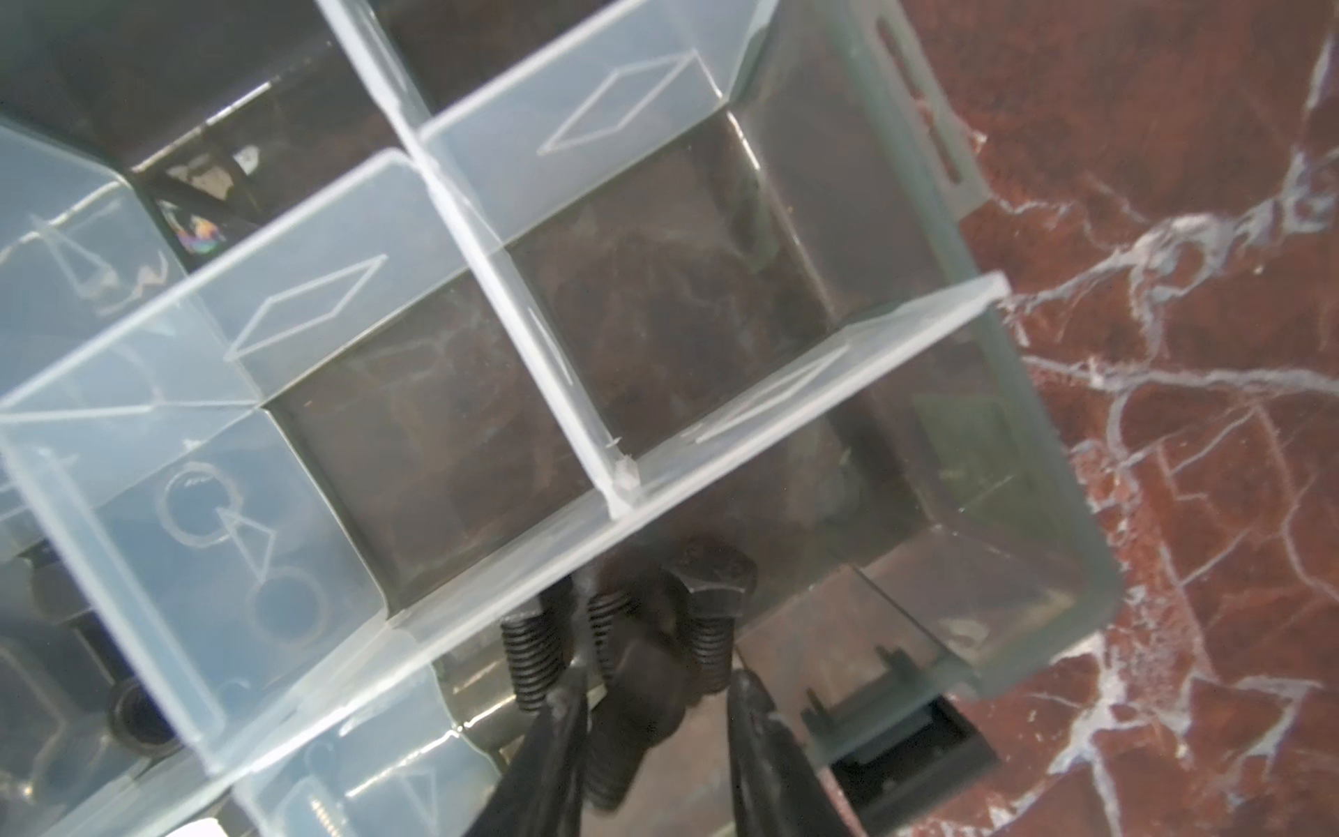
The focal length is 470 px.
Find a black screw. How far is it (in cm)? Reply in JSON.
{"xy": [532, 637], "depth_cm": 11.5}
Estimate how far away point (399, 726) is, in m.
0.11
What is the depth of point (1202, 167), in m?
0.14
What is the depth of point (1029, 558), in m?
0.10
